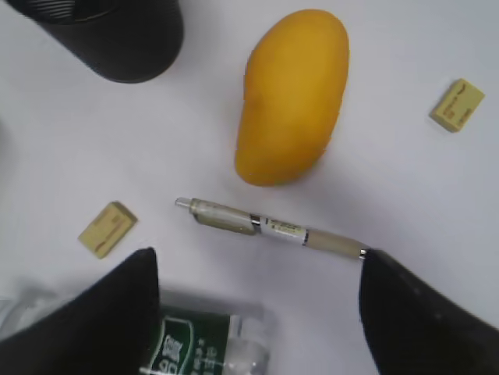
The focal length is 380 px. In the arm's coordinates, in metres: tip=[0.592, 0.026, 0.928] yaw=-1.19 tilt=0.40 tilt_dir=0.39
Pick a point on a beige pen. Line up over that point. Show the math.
Beige pen: at (269, 226)
Going straight down, the gripper lands at: (254, 227)
Error right in the picture ≈ 0.010 m
Error up in the picture ≈ 0.000 m
Picture right, in the arm's axes = (cos(yaw), sin(yaw)) = (cos(-1.19), sin(-1.19)) = (0.372, -0.928)
Picture up, in the arm's axes = (-sin(yaw), cos(yaw)) = (0.928, 0.372)
Move = error right × picture right + error up × picture up = 0.010 × (0.372, -0.928) + 0.000 × (0.928, 0.372) = (0.004, -0.009) m
New position = tip + move = (0.592, 0.026) + (0.004, -0.009) = (0.596, 0.017) m
Length of the move = √(0.004² + (-0.009)²) = 0.010 m
Lined up before the move (within 0.02 m)? 0.010 < 0.02, so yes
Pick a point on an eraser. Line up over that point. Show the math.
Eraser: at (107, 228)
Going straight down, the gripper lands at: (254, 227)
Error right in the picture ≈ -0.096 m
Error up in the picture ≈ 0.000 m
Picture right, in the arm's axes = (cos(yaw), sin(yaw)) = (cos(-1.19), sin(-1.19)) = (0.372, -0.928)
Picture up, in the arm's axes = (-sin(yaw), cos(yaw)) = (0.928, 0.372)
Move = error right × picture right + error up × picture up = -0.096 × (0.372, -0.928) + 0.000 × (0.928, 0.372) = (-0.036, 0.089) m
New position = tip + move = (0.592, 0.026) + (-0.036, 0.089) = (0.556, 0.115) m
Length of the move = √((-0.036)² + 0.089²) = 0.096 m
Lined up before the move (within 0.02 m)? 0.096 ≥ 0.02, so no
